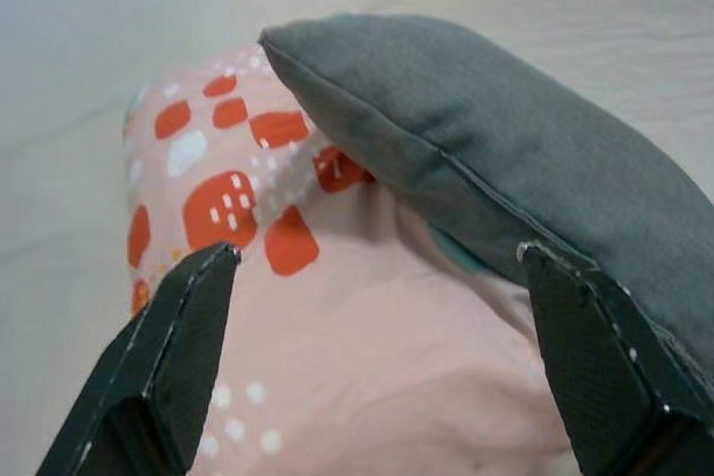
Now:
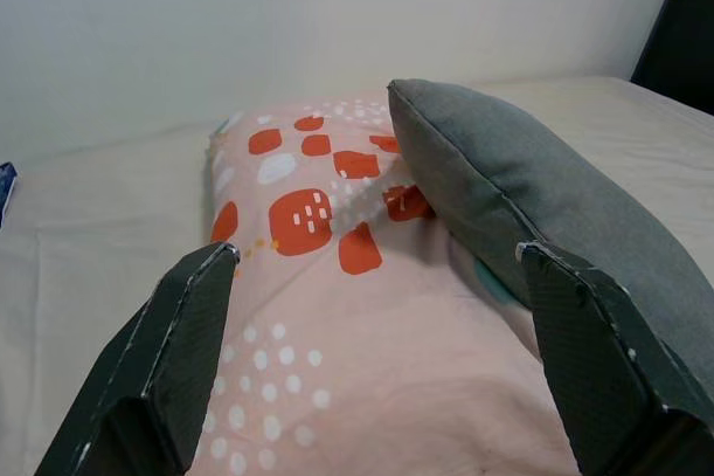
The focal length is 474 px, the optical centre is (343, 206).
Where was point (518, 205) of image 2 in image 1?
[463, 161]
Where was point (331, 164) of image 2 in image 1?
[248, 134]
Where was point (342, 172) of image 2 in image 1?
[263, 141]
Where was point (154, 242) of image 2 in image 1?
[84, 256]
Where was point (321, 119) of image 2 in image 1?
[234, 77]
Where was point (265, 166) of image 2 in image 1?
[174, 152]
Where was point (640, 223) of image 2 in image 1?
[619, 145]
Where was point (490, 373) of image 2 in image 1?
[466, 363]
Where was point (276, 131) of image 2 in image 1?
[184, 104]
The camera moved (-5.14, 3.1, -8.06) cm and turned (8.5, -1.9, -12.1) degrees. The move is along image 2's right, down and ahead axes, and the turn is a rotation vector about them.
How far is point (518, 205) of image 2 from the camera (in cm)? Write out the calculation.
In image 1: (463, 161)
Lens distortion: small
With the camera's turn undone = (463, 161) rotated by (-8.5, 1.9, 12.1) degrees = (479, 259)
Disparity in y = 259 - 205 = 54 px
Pixels from centre = 259 - 206 = 53 px
Depth = (focal length * move down - pixels from centre * move ahead) / disparity = (474 * 3.1 - 53 * (-8.06)) / 54 = (1469.4 - (-427.18)) / 54 = 1896.58 / 54 = 35.1 cm
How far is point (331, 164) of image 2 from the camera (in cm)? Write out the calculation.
In image 1: (248, 134)
Lens distortion: small
With the camera's turn undone = (248, 134) rotated by (-8.5, 1.9, 12.1) degrees = (275, 188)
Disparity in x = 275 - 331 = -56 px
Pixels from centre = 275 - 343 = -68 px
Depth = (focal length * move right - pixels from centre * move ahead) / disparity = (474 * (-5.14) - (-68) * (-8.06)) / (-56) = (-2436.36 - 548.08) / (-56) = -2984.44 / (-56) = 53.3 cm
